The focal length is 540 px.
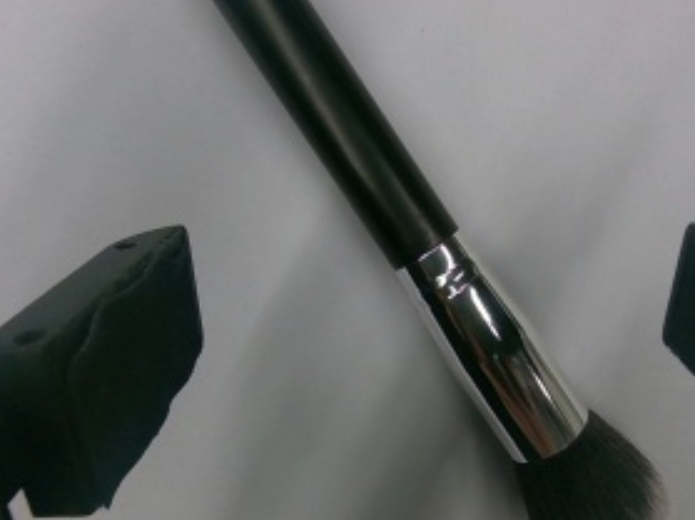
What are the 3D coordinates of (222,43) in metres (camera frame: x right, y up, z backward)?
(-0.027, 0.048, -0.123)

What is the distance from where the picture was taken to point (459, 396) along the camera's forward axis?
0.423ft

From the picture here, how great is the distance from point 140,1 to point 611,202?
11.5 cm

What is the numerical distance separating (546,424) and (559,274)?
0.117 feet

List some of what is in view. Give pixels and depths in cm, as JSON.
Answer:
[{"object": "makeup brush", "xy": [454, 292], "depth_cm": 10.9}]

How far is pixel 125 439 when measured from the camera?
0.074 metres

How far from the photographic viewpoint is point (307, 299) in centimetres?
12.8

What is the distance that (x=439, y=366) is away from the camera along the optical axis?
0.421ft

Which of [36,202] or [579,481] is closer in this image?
[579,481]

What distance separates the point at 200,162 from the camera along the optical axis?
0.126 metres

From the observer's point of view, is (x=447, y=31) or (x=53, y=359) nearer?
(x=53, y=359)

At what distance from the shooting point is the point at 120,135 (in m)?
0.127

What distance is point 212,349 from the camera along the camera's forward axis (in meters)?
0.131

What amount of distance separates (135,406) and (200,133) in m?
0.069

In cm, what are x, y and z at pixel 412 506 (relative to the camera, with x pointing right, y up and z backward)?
(1.6, -6.2, -13.3)

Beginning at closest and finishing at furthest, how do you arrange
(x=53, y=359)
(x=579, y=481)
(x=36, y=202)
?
(x=53, y=359), (x=579, y=481), (x=36, y=202)

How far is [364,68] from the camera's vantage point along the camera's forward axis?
0.121 metres

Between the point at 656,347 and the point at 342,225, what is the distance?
81mm
